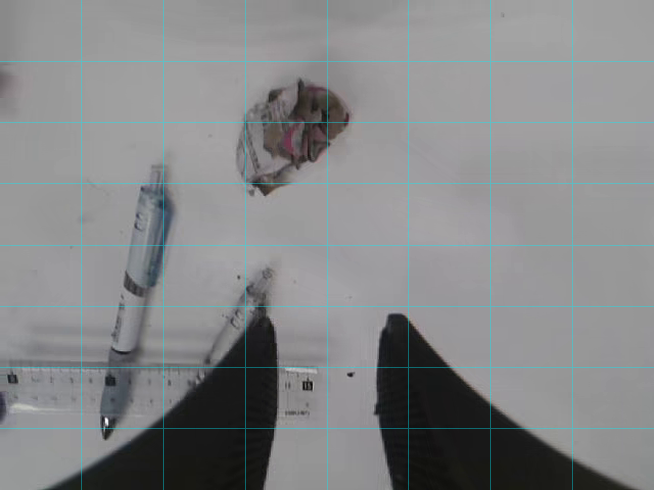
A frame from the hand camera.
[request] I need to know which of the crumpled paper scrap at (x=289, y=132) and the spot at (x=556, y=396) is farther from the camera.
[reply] the spot at (x=556, y=396)
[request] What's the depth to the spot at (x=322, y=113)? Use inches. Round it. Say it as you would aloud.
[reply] nine inches
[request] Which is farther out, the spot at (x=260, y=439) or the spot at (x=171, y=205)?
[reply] the spot at (x=171, y=205)
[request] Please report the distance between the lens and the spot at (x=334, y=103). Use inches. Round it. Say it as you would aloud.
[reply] nine inches
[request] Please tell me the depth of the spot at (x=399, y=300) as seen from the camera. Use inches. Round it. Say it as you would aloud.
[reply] ten inches
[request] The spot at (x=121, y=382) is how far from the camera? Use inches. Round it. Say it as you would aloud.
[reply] ten inches
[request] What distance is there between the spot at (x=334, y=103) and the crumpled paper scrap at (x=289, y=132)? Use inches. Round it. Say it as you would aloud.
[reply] one inch
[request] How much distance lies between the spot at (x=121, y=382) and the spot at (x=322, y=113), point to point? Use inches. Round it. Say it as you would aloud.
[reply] seven inches
